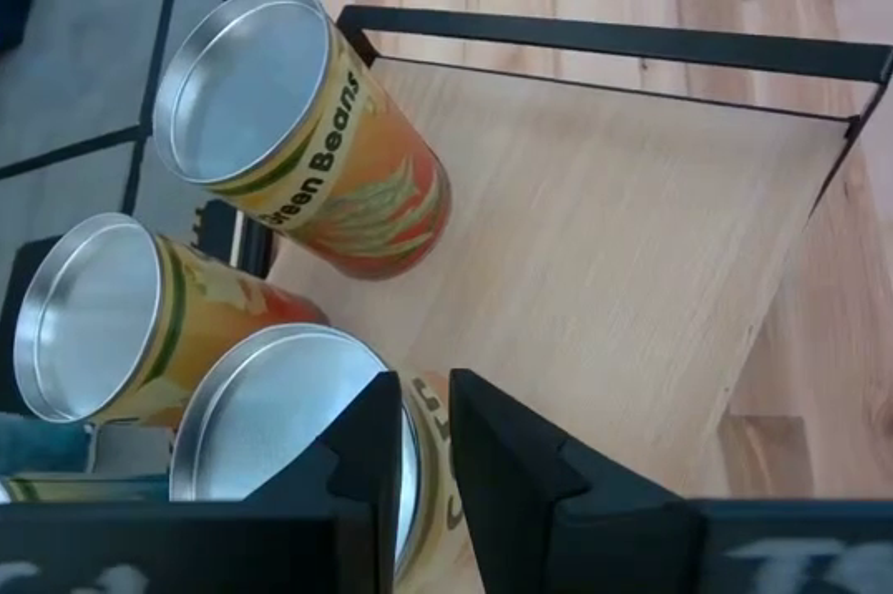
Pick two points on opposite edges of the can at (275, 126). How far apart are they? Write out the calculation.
Actual size ≈ 11.7 cm
Endpoints: (198, 26), (390, 276)
Size in the image = √((390 - 198)² + (276 - 26)²) = 315 px
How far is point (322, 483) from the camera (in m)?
0.062
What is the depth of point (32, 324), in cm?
18.0
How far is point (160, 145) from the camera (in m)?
0.174
